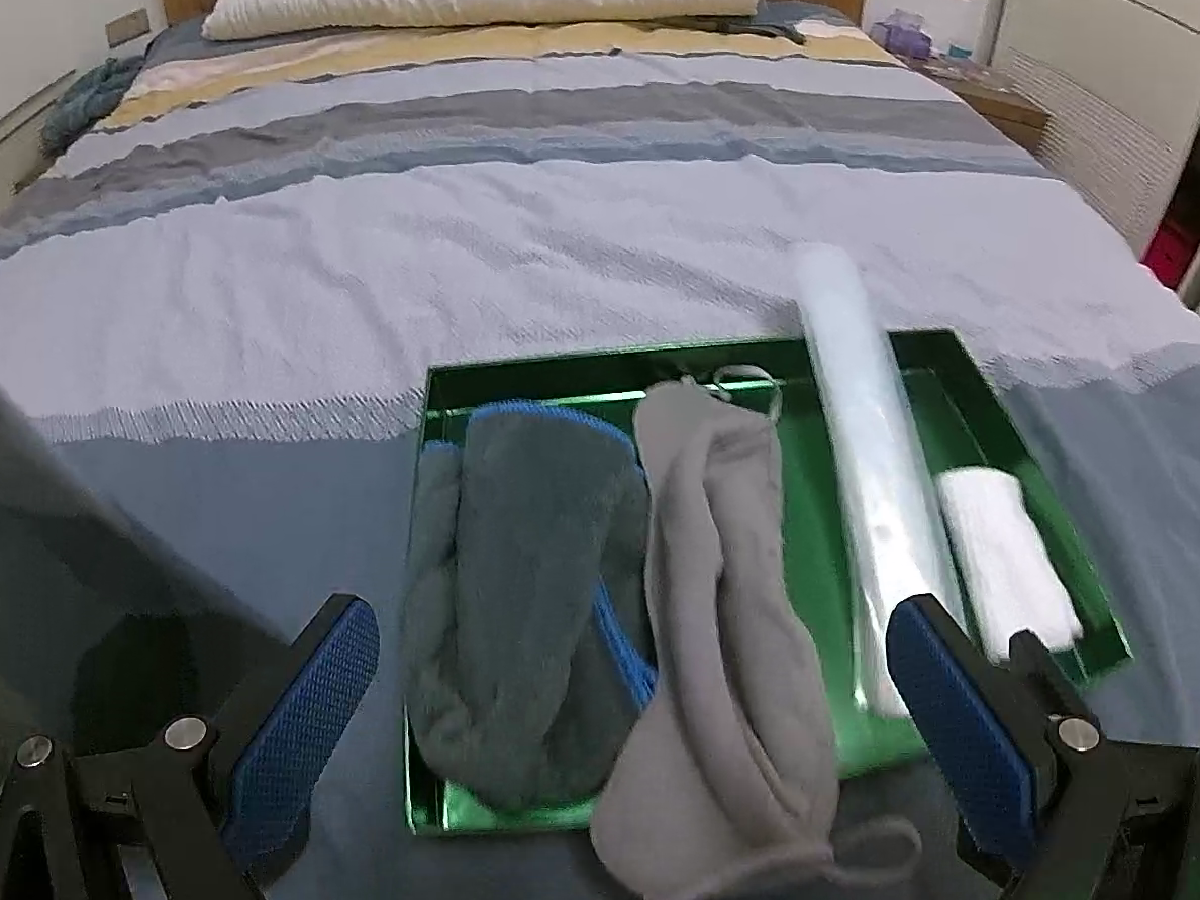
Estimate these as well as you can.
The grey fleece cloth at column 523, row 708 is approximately 8.7 cm in width.
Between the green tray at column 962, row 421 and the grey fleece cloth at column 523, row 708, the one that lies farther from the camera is the green tray.
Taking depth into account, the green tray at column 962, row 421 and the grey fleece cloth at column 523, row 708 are 29.4 cm apart.
